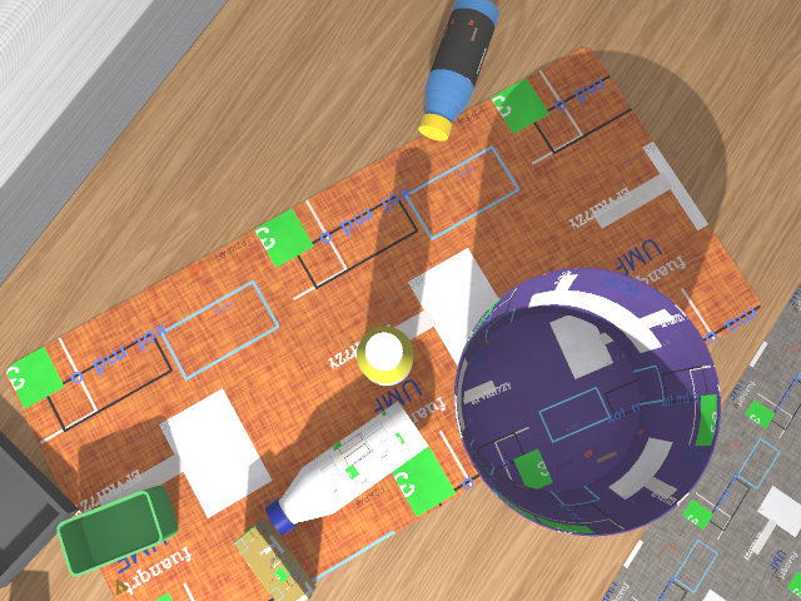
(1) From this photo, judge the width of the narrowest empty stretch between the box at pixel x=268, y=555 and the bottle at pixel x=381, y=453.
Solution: Around 1.0 cm.
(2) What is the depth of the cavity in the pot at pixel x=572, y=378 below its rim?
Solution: Around 13.1 cm.
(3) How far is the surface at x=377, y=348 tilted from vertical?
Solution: Around 90°.
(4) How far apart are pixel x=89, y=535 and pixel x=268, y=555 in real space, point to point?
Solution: Around 17.9 cm.
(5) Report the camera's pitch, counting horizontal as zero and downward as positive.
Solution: Around 81°.
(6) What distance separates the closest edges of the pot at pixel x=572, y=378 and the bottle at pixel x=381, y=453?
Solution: Around 3.4 cm.
